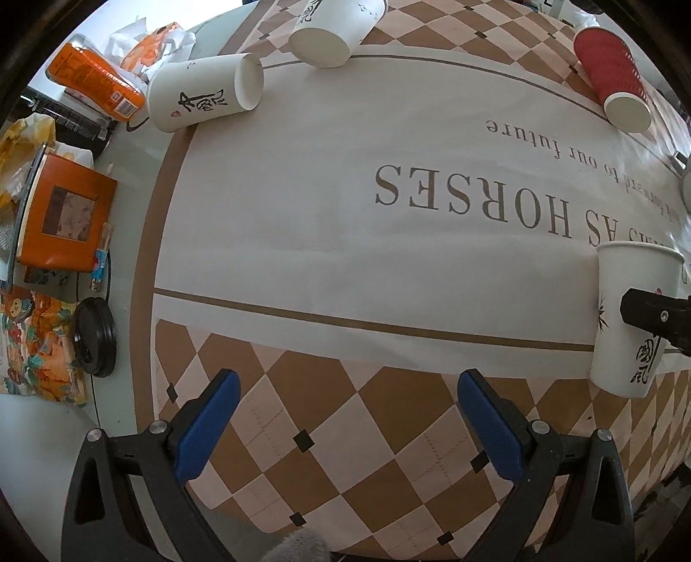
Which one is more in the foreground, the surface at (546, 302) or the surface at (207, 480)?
the surface at (546, 302)
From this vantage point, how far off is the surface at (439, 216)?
14.8 cm
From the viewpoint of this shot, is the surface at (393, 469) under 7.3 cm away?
no
